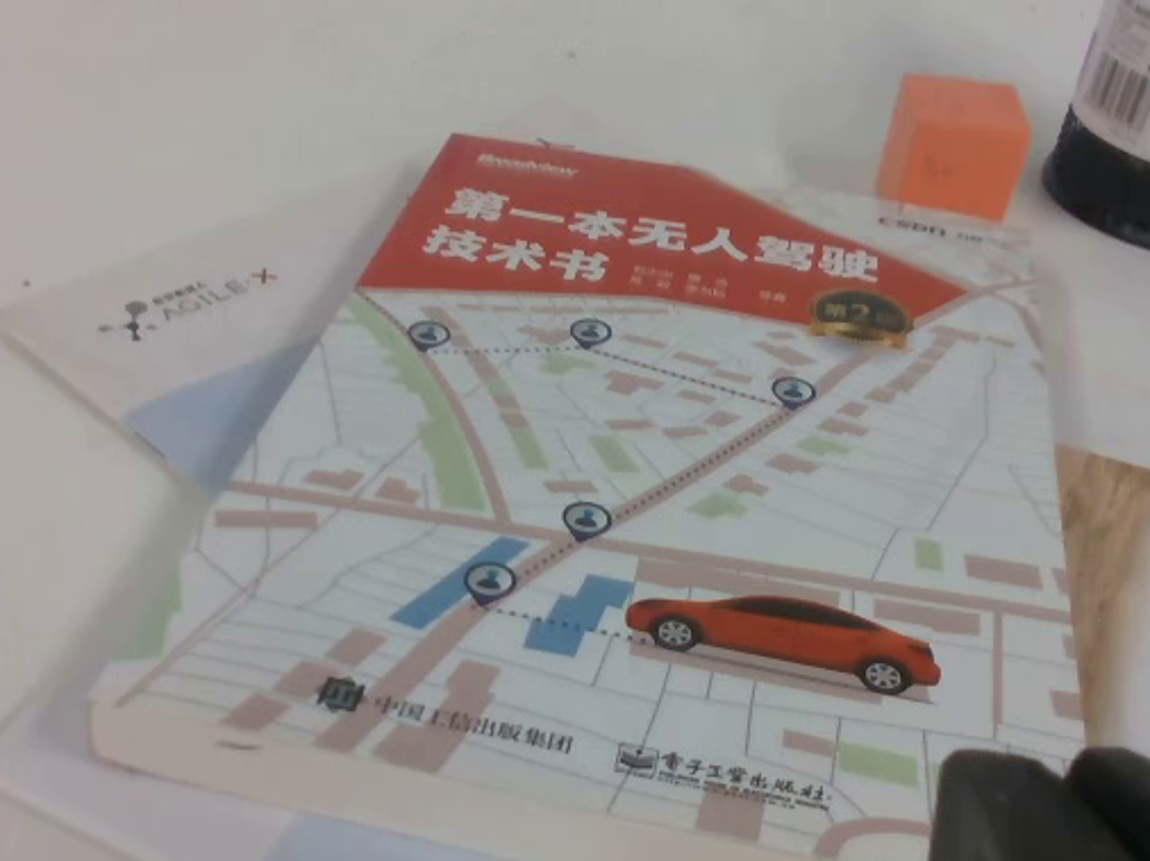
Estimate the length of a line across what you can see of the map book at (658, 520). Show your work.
Actual size ≈ 18.9 cm
Edges: (262, 426), (1069, 619)
Size in pixels = √((1069 − 262)² + (619 − 426)²) = 830 px
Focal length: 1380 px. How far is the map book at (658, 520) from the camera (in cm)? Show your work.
Distance = focal length × actual size / size in pixels = 1380 × 18.9 / 830 = 31.4 cm
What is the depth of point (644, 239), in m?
0.414
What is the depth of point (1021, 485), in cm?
32.4
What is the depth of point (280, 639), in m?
0.282
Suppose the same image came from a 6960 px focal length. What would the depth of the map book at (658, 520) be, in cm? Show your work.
Distance = focal length × actual size / size in pixels = 6960 × 18.9 / 830 = 158.5 cm
